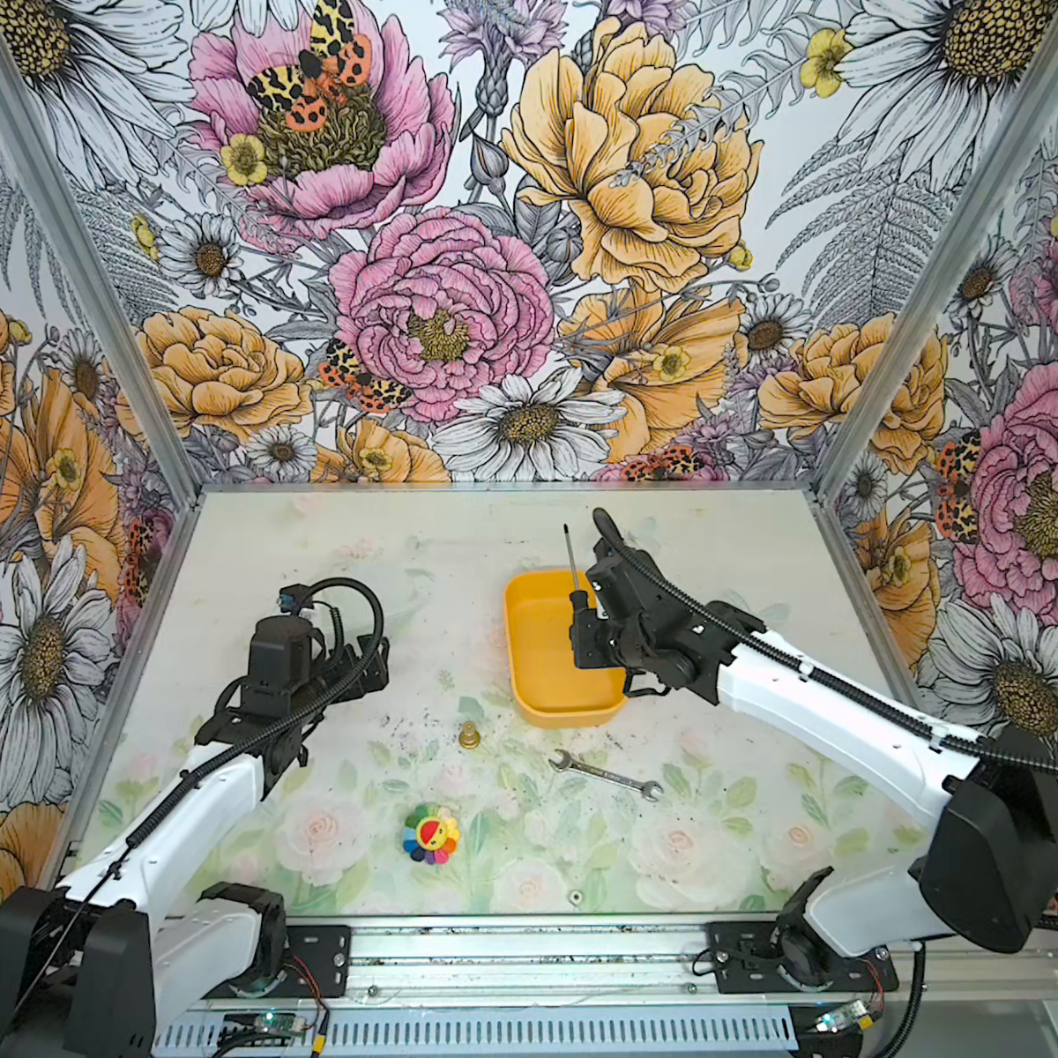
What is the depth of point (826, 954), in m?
0.646
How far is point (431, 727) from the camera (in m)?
0.940
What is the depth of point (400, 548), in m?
1.152
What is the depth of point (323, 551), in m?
1.141
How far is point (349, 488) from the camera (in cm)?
127.5
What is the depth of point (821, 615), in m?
1.072
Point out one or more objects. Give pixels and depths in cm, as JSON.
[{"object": "rainbow flower toy", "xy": [433, 831], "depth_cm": 83.4}, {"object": "silver open-end wrench", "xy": [566, 762], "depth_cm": 90.3}]
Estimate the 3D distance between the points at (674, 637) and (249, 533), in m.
0.822
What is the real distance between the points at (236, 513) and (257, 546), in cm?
8.9
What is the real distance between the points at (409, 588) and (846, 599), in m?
0.719
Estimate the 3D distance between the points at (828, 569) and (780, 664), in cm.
69.5
